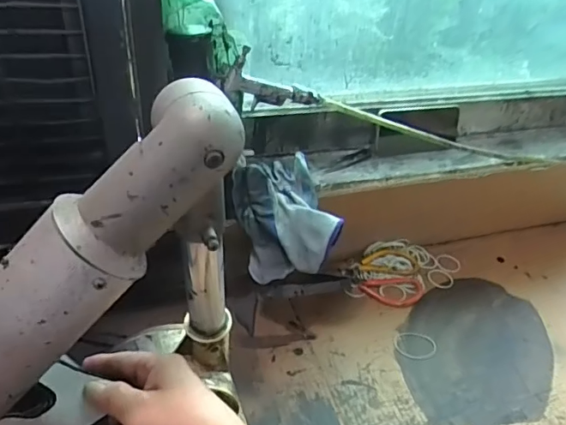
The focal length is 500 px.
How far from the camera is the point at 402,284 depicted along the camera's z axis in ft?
2.672

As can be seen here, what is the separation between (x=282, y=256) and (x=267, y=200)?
7.6 cm

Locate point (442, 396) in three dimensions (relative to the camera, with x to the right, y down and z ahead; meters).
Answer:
(0.213, 0.247, 0.665)

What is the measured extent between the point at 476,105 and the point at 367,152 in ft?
0.751

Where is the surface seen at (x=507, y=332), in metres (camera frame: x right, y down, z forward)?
(0.338, 0.182, 0.748)

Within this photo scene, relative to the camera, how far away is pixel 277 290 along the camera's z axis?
2.154ft

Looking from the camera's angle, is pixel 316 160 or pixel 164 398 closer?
pixel 164 398

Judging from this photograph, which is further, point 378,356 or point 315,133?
point 315,133

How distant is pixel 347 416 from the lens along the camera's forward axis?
62.8cm

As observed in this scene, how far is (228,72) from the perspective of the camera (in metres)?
0.615

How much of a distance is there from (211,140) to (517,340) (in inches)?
25.87

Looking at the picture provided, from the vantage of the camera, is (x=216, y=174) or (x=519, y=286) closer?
(x=216, y=174)

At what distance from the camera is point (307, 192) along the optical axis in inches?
26.36

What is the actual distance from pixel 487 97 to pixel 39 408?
0.825m

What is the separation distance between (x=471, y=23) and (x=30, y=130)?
2.239 ft

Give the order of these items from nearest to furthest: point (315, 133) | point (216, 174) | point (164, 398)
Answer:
point (216, 174), point (164, 398), point (315, 133)

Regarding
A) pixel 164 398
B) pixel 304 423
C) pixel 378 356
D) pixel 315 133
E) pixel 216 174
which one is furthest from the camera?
pixel 315 133

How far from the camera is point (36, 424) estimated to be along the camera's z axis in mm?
357

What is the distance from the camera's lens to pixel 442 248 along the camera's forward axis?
948mm

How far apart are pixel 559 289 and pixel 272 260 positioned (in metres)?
0.518

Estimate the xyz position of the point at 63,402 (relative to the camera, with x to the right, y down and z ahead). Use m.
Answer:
(-0.160, 0.139, 0.363)

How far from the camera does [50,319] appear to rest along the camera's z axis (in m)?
0.275

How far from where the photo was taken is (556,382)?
0.686 meters
